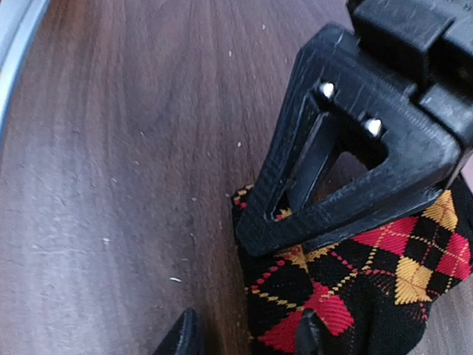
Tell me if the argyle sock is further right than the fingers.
yes

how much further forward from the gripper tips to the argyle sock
2.8 centimeters

